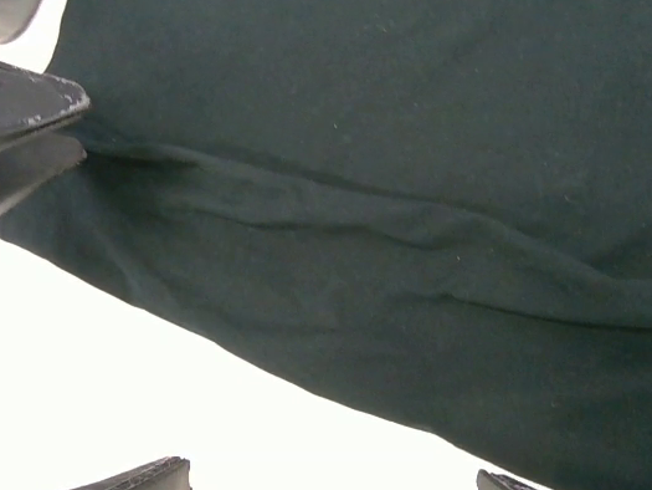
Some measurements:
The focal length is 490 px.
Checking: how far is the wrinkle at pixel 434,236 from my camera right now? Give it in m. Reply in plain English.
=> Its depth is about 0.223 m.
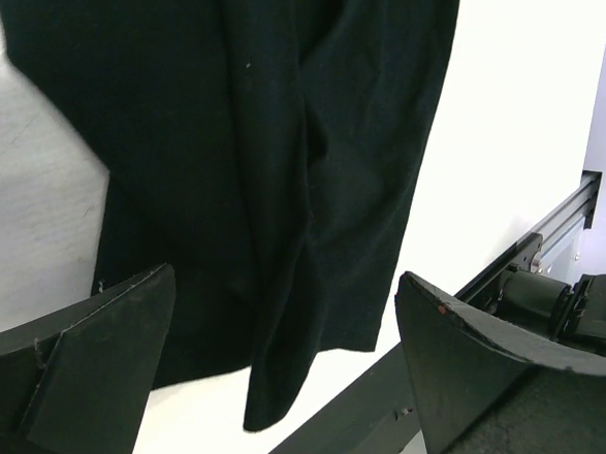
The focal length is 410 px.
Checking: how far is the t-shirt at pixel 258,132 from my camera right now? Give it in m. Reply in plain English.
=> Its depth is about 0.175 m.
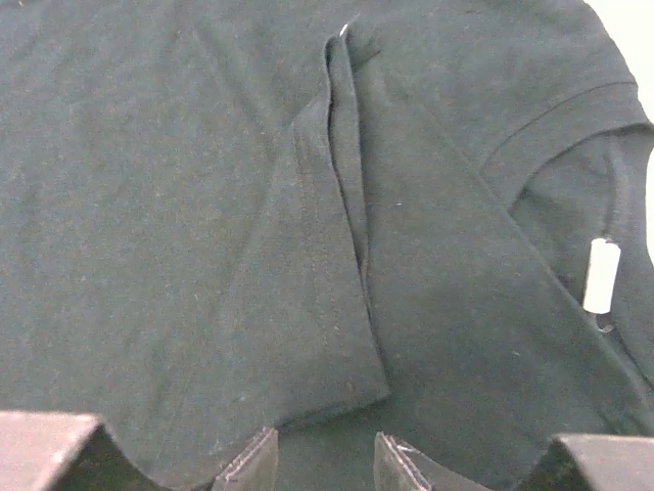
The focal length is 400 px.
Checking: how far is the tucked sleeve at pixel 307,338 from my camera right now? Give it in m. Reply in plain English.
=> Its depth is about 0.176 m.
